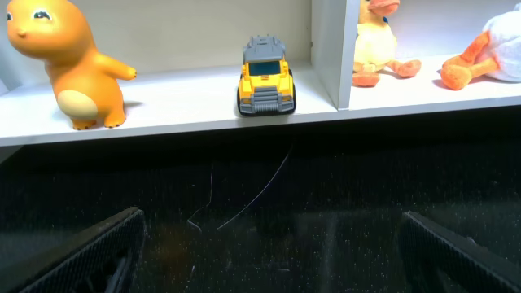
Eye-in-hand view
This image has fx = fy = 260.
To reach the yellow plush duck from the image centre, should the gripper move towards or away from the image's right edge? Towards
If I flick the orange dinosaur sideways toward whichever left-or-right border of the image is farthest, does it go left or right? Right
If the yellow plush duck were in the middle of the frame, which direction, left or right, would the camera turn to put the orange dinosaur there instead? Left
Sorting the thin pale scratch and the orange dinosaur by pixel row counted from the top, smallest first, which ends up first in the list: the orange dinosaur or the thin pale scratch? The orange dinosaur
